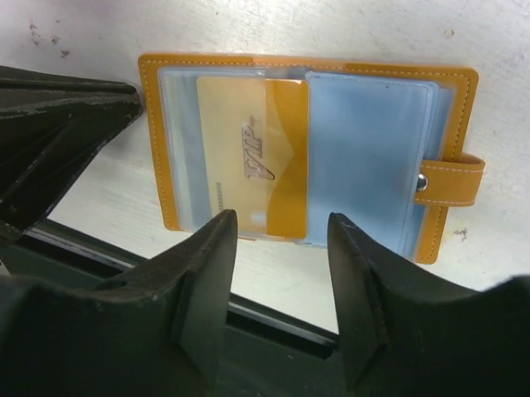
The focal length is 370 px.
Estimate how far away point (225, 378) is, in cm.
28.5
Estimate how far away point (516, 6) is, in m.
0.149
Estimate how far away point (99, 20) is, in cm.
17.5
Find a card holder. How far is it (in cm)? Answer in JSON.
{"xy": [392, 119], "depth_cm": 16.4}
